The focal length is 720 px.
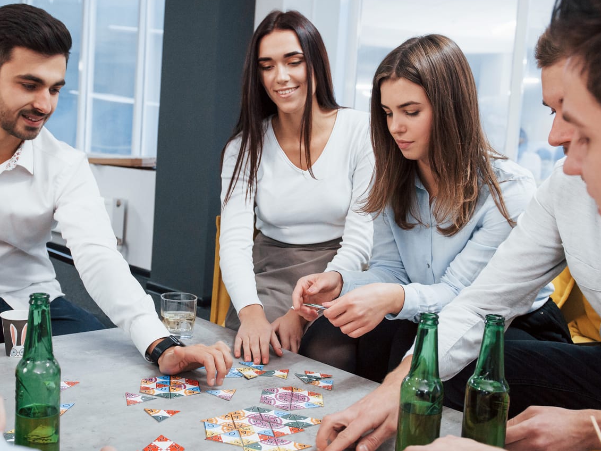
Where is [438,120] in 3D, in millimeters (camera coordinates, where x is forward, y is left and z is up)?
(2260, -419, 322)

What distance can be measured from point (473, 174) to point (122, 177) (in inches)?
163

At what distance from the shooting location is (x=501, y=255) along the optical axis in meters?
1.78

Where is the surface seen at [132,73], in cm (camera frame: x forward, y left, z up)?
(883, 209, 189)

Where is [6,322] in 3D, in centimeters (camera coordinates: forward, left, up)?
(151, 63, -21)

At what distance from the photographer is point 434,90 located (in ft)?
7.36

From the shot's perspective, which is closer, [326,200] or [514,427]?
[514,427]

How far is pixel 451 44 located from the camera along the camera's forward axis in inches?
89.4

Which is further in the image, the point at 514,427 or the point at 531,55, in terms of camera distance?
the point at 531,55

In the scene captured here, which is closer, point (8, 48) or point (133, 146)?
point (8, 48)

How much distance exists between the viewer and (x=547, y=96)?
1802 mm

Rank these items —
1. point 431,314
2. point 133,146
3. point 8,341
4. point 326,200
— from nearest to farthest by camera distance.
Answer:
point 431,314
point 8,341
point 326,200
point 133,146

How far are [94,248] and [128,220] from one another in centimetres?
382

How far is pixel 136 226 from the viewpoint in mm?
5812

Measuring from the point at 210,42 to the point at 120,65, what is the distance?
504cm

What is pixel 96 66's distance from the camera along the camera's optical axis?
9.33m

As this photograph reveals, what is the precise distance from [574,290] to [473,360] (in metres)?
0.88

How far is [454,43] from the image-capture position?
7.37 ft

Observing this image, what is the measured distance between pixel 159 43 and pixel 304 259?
6.45 meters

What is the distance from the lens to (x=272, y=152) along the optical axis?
112 inches

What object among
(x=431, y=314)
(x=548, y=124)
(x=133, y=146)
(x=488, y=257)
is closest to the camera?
(x=431, y=314)

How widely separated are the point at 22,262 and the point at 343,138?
1273 mm

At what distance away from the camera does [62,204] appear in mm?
2370
